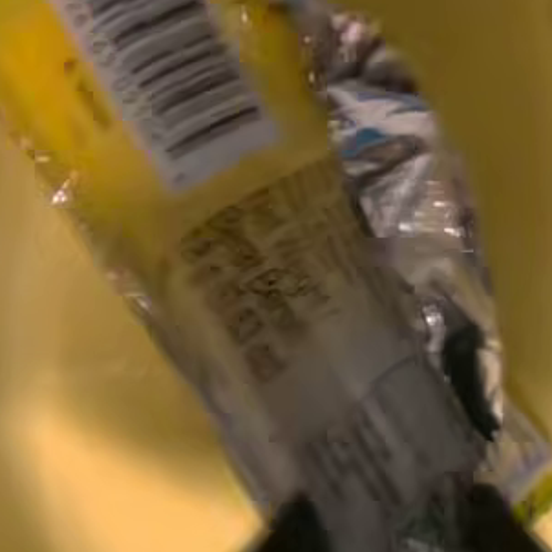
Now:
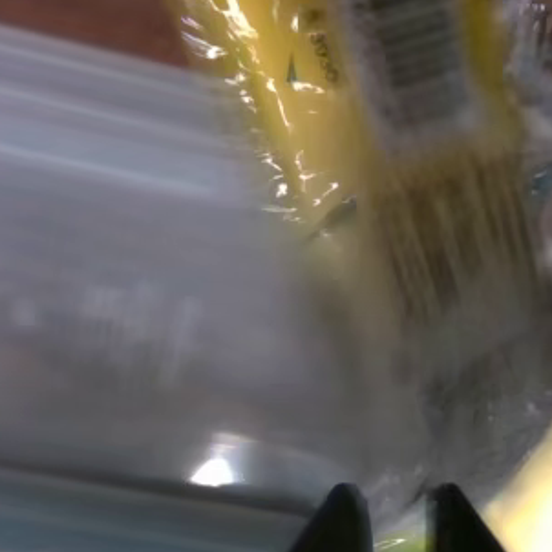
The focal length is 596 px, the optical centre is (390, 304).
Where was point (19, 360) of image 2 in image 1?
out of view
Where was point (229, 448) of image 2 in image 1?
out of view
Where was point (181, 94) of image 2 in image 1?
out of view
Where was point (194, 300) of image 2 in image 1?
out of view
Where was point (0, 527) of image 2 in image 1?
out of view
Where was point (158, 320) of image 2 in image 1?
out of view
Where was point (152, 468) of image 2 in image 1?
out of view
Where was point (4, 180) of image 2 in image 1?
out of view
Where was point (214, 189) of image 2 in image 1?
out of view
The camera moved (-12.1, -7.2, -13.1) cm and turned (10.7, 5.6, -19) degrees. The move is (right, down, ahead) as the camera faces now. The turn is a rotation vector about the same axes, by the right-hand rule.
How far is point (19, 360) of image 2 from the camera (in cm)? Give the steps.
Same point in image 1: out of view, so can't triangulate
Estimated depth ≈ 21.4 cm
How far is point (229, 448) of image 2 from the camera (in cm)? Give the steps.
Same point in image 1: out of view, so can't triangulate
Estimated depth ≈ 21.8 cm
